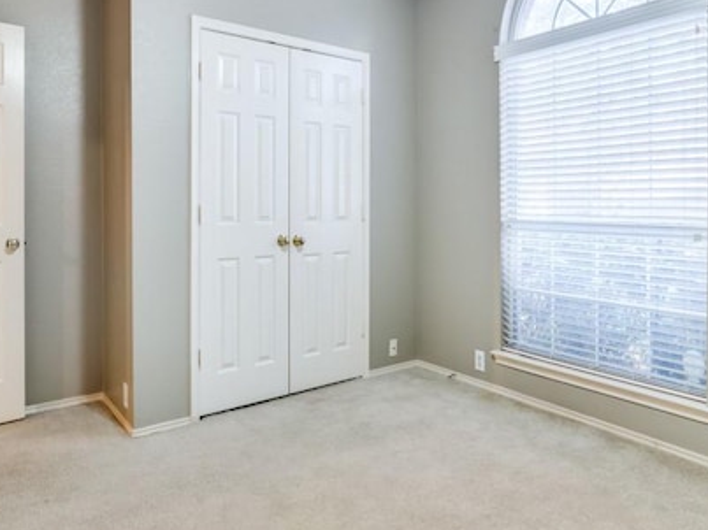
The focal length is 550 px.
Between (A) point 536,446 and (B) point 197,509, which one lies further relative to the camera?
(A) point 536,446

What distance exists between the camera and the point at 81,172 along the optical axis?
3.17 m

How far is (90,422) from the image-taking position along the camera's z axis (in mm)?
3009

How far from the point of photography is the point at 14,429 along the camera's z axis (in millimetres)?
2892

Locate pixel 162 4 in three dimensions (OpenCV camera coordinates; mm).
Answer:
(-1007, -1372, 2745)

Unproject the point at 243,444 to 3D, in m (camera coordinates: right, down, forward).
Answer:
(-0.54, 0.87, 2.77)

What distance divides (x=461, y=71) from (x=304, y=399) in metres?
2.33

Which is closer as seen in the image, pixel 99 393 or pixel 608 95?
pixel 608 95

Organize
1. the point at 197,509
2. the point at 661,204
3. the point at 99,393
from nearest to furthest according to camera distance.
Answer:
1. the point at 197,509
2. the point at 661,204
3. the point at 99,393

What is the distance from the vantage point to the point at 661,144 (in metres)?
2.65

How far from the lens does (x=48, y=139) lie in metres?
3.04

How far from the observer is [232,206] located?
122 inches

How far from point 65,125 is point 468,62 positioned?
252cm

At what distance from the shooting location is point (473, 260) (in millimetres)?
3634

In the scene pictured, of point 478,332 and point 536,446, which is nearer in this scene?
point 536,446

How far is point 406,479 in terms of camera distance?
2.44 m

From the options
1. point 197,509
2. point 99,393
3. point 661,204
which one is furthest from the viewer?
point 99,393

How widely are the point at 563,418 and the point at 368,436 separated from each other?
1089mm

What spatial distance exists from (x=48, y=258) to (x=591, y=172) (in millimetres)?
3055

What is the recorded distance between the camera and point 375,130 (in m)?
3.75

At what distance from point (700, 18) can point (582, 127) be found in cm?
71

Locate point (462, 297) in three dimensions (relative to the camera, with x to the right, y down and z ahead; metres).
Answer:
(0.72, 0.20, 3.73)

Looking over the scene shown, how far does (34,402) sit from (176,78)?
78.3 inches
